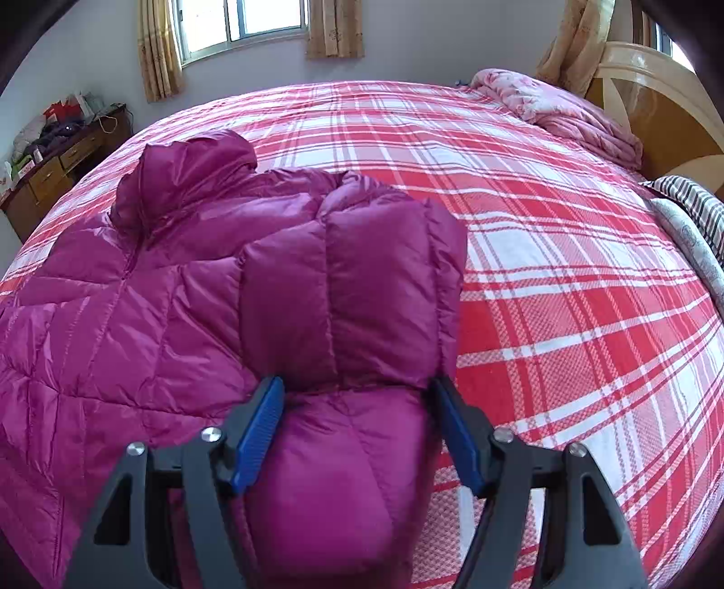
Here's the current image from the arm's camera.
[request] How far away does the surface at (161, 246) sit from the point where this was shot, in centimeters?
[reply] ~17.1 centimeters
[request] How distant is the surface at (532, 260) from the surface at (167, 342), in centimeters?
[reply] ~24.6 centimeters
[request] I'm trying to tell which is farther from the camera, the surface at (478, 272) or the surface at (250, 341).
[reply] The surface at (478, 272)
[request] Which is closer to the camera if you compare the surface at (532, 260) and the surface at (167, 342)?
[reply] The surface at (167, 342)
